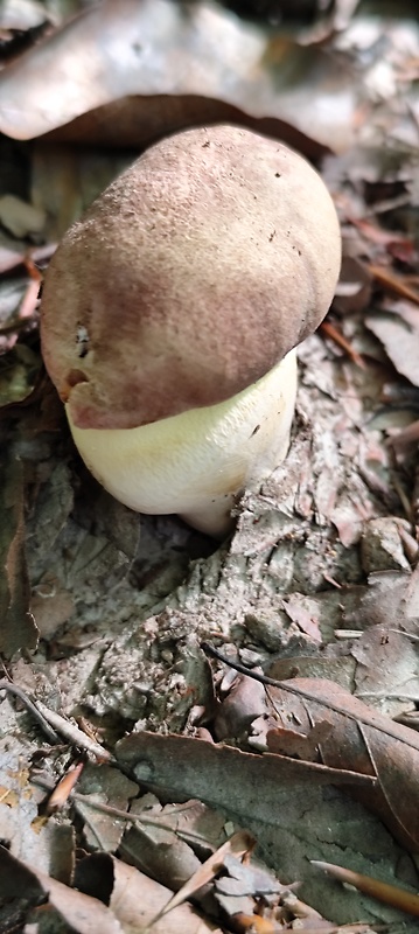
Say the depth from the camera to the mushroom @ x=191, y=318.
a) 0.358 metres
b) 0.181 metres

b) 0.181 metres

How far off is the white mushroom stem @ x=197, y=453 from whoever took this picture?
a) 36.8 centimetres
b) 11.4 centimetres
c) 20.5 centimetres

c) 20.5 centimetres

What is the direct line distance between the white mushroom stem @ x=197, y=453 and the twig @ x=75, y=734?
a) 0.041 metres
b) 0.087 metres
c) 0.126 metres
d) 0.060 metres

d) 0.060 metres

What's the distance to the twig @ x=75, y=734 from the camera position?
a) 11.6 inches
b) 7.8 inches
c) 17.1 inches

b) 7.8 inches

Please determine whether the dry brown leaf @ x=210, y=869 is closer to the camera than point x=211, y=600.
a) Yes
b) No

a) Yes

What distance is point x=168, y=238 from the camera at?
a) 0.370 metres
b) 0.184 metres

b) 0.184 metres

